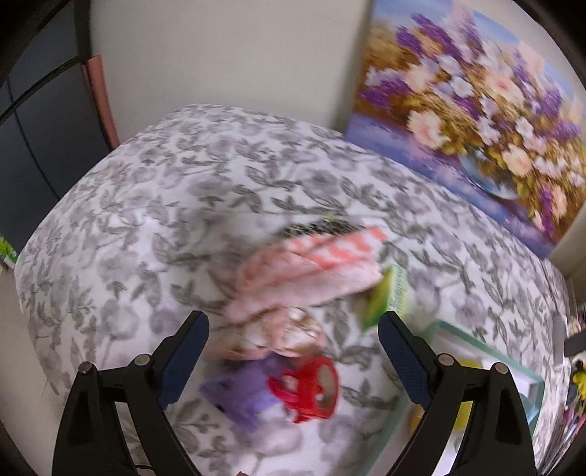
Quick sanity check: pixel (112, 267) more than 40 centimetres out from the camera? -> no
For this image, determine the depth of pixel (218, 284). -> 23.3 centimetres
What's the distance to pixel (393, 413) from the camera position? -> 16.0 centimetres
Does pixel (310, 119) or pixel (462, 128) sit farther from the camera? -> pixel (310, 119)
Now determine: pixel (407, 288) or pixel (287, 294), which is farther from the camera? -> pixel (407, 288)
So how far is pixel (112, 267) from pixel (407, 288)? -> 38.0 centimetres
